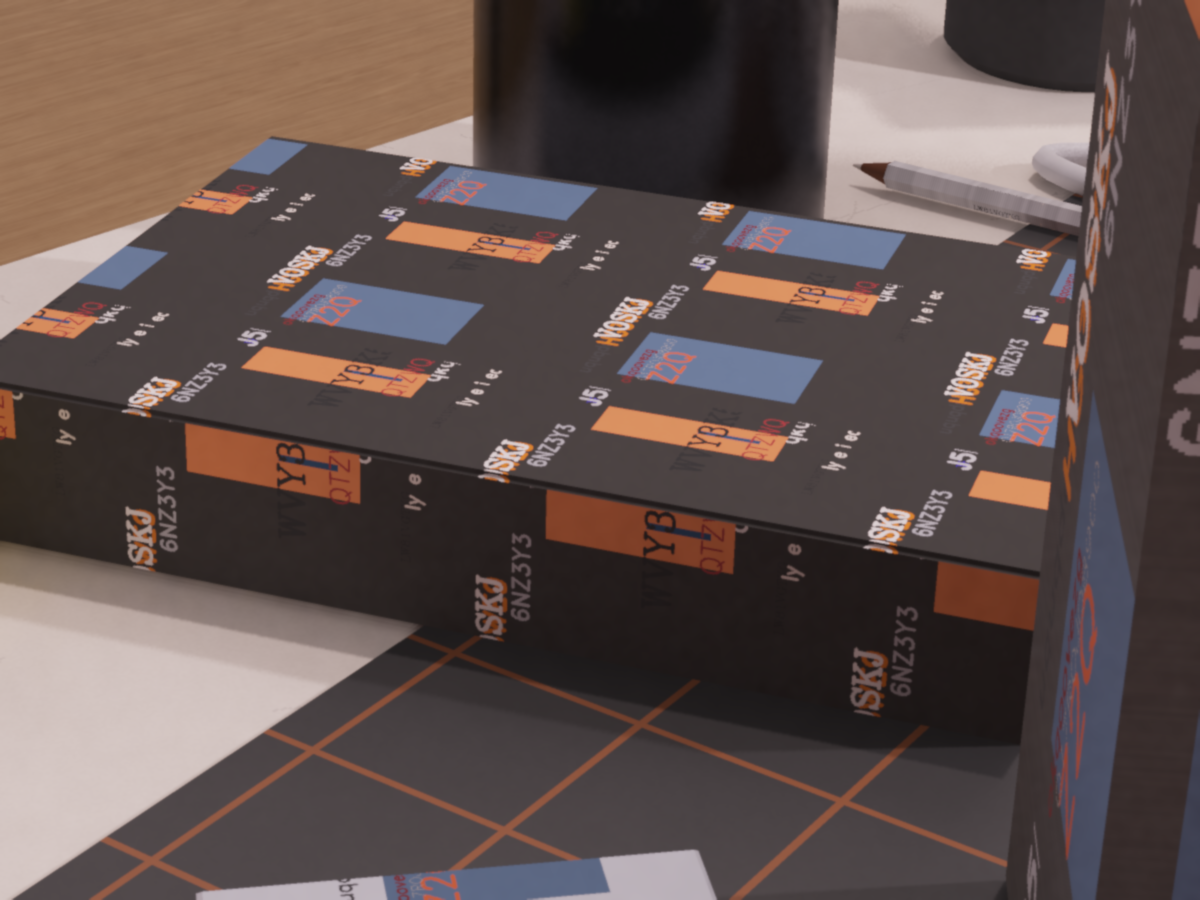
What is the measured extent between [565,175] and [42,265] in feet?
0.402

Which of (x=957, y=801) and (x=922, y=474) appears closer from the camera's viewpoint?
(x=957, y=801)

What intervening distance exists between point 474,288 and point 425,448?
0.072 meters

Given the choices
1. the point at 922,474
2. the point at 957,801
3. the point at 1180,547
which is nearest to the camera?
the point at 1180,547

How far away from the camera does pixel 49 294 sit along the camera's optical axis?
0.624m

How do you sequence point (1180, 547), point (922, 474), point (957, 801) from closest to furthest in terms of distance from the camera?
point (1180, 547) < point (957, 801) < point (922, 474)

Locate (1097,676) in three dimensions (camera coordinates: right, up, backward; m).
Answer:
(0.060, -0.027, -0.333)

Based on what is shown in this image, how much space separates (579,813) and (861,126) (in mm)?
339

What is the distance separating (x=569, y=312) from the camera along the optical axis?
538mm

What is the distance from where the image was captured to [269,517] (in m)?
0.495

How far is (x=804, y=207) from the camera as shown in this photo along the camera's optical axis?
0.653 metres

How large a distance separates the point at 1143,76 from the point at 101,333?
25.5 cm

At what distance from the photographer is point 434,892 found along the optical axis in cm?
37.3

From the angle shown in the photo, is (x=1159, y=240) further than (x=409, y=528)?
No

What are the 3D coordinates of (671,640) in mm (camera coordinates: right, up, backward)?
(12, -33, -478)

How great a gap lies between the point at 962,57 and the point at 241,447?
35.7cm

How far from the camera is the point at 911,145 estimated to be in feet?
2.387

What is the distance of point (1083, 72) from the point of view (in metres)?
0.763

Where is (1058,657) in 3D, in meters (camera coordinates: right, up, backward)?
(0.062, -0.028, -0.375)

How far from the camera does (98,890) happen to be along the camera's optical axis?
419 millimetres

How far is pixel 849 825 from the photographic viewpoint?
0.441m

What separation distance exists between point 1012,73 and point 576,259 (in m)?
0.249

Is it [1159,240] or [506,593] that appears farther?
[506,593]
